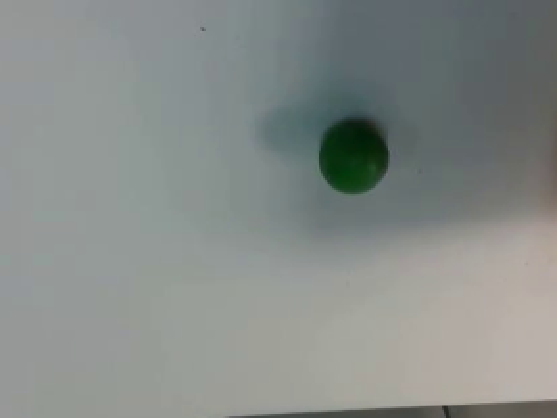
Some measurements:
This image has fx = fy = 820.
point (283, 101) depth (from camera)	50.5 cm
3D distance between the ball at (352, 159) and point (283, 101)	5.7 cm
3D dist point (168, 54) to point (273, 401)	38.1 cm
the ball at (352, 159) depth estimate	49.8 cm
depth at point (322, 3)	45.8 cm
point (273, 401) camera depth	74.5 cm
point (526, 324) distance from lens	70.4 cm
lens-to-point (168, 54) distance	47.1 cm
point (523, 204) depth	59.7 cm
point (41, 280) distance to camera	59.6 cm
